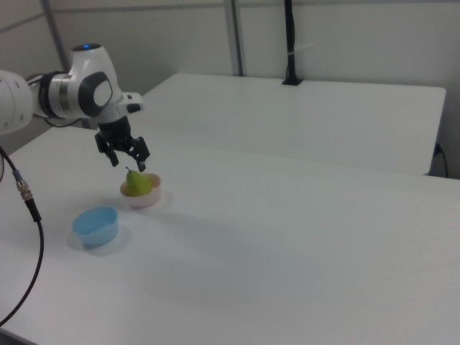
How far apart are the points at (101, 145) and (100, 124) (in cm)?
10.5
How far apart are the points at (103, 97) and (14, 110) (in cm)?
27.5
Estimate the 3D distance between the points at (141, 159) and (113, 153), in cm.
11.3
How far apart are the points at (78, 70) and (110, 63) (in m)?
0.090
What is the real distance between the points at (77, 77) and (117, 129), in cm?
18.6
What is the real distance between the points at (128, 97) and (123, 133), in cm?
9.2
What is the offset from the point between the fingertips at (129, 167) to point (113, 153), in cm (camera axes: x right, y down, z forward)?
-4.2, -3.8, 0.0
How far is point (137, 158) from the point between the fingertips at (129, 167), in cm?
7.3
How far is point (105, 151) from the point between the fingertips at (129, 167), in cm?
7.7
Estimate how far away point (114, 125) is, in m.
1.086
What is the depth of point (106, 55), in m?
1.005
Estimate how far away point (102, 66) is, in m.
0.994
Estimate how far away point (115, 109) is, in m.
1.060
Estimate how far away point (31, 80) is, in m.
0.964
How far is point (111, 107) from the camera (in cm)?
105.2
